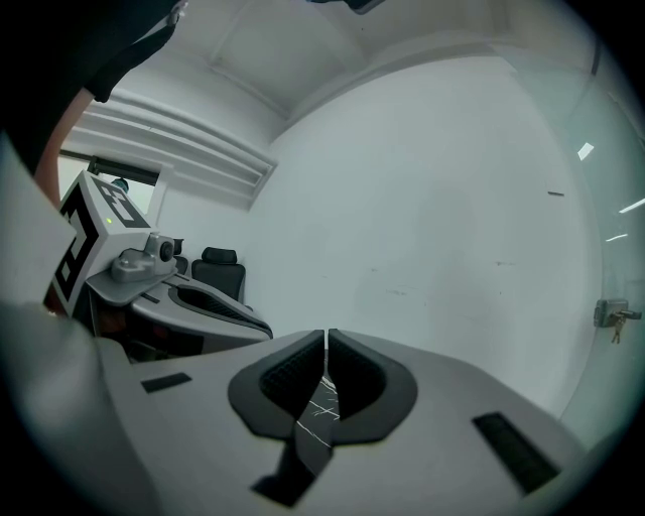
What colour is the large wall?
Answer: The large wall is white.
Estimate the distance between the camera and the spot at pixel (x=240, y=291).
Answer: 53.8 inches.
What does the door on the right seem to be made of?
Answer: It seems to be made of glass.
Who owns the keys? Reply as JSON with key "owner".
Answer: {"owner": "can't tell from the photo"}
